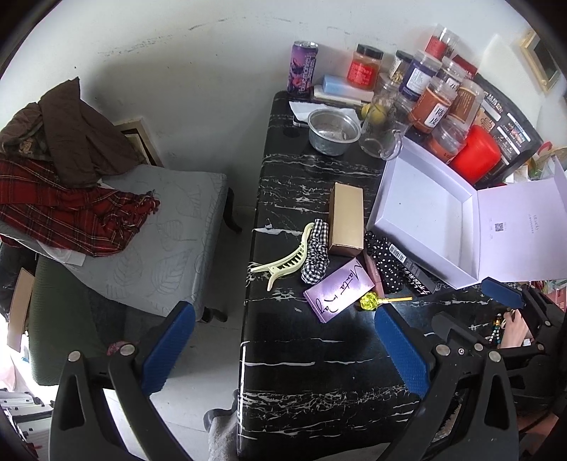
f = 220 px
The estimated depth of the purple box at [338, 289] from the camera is 27.3 centimeters.
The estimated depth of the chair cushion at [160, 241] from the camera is 57.3 centimeters.
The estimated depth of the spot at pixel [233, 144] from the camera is 66.2 centimeters.
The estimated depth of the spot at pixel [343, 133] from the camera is 37.7 centimeters.
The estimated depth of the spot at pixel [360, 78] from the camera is 35.6 centimeters.
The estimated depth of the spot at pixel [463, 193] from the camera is 35.4 centimeters.
